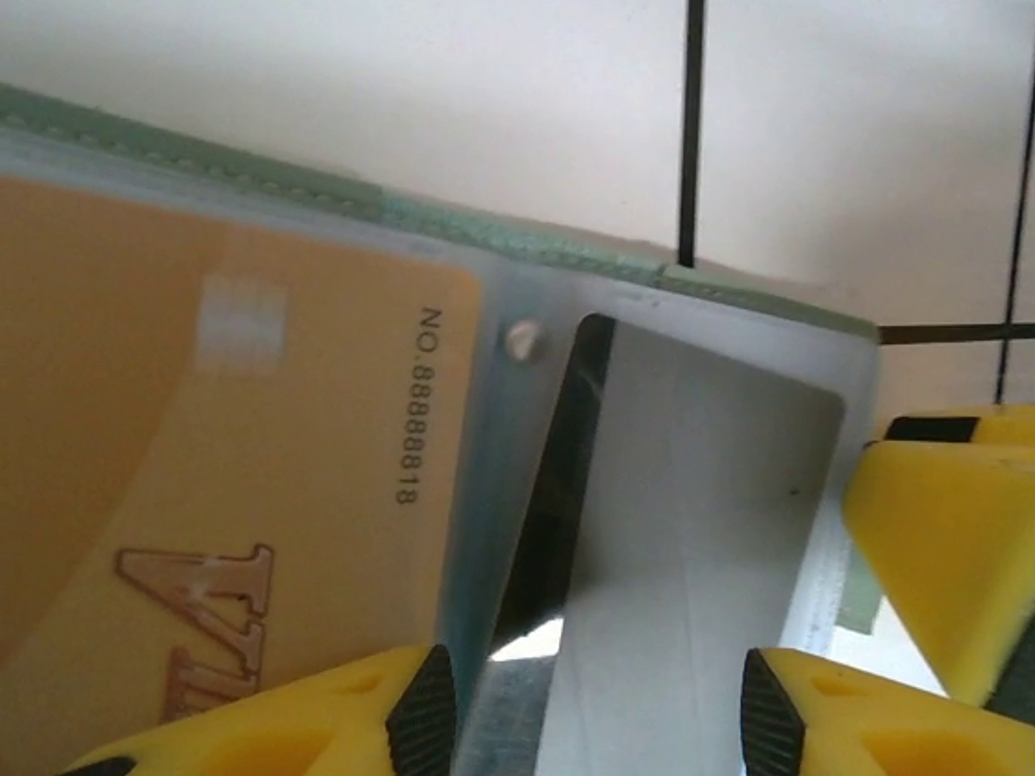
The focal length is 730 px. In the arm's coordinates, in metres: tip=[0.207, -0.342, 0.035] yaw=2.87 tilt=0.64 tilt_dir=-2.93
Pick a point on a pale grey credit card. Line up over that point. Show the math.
Pale grey credit card: pixel (684, 521)
Spot straight below the gripper: (531, 626)
Gap right in the picture ≈ 0.028 m
Gap up in the picture ≈ 0.012 m
Picture right, in the arm's axes = (cos(yaw), sin(yaw)) = (cos(2.87), sin(2.87)) = (-0.963, 0.268)
Picture up, in the arm's axes = (-sin(yaw), cos(yaw)) = (-0.268, -0.963)
Move = gap right × picture right + gap up × picture up = 0.028 × (-0.963, 0.268) + 0.012 × (-0.268, -0.963) = (-0.030, -0.004) m
Target = tip + move = (0.207, -0.342) + (-0.030, -0.004) = (0.177, -0.346) m
Length of the move = √((-0.030)² + (-0.004)²) = 0.030 m
Lined up before the move (within 0.02 m)? 0.030 ≥ 0.02, so no
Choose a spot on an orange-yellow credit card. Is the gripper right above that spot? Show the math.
Orange-yellow credit card: pixel (221, 486)
Spot straight below the gripper: (531, 626)
Gap right in the picture ≈ -0.039 m
Gap up in the picture ≈ 0.029 m
Picture right, in the arm's axes = (cos(yaw), sin(yaw)) = (cos(2.87), sin(2.87)) = (-0.963, 0.268)
Picture up, in the arm's axes = (-sin(yaw), cos(yaw)) = (-0.268, -0.963)
Move = gap right × picture right + gap up × picture up = -0.039 × (-0.963, 0.268) + 0.029 × (-0.268, -0.963) = (0.030, -0.038) m
Target = tip + move = (0.207, -0.342) + (0.030, -0.038) = (0.237, -0.380) m
Length of the move = √(0.030² + (-0.038)²) = 0.048 m
Lined up (within 0.02 m)? 0.048 ≥ 0.02, so no
